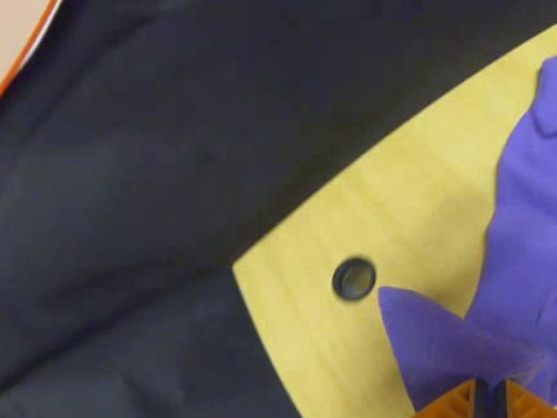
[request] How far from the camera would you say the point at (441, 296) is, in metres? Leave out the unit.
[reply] 0.379
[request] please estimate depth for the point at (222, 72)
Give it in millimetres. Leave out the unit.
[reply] 358
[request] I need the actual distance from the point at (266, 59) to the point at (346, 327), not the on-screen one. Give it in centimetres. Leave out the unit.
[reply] 32.0
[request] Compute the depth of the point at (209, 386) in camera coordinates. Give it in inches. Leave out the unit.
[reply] 25.7
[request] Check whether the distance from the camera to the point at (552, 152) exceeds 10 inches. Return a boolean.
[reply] true
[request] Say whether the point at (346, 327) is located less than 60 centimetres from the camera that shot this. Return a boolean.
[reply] true
